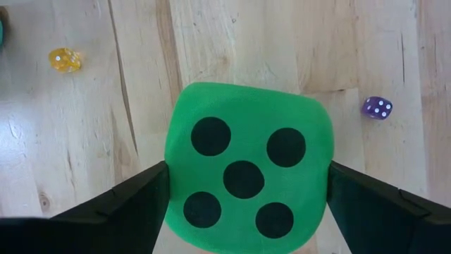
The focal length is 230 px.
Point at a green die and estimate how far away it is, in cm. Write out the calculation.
Position in the image: (248, 166)
Edge pixels: (165, 160), (326, 182)
Span in pixels = √((326 − 165)² + (182 − 160)²) = 162 px
True span ≈ 6.9 cm
Depth = focal length × true span / span in pixels = 230 × 6.9 / 162 = 9.8 cm
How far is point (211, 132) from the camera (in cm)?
9.6
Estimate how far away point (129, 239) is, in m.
0.068
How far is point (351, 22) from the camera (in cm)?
16.6
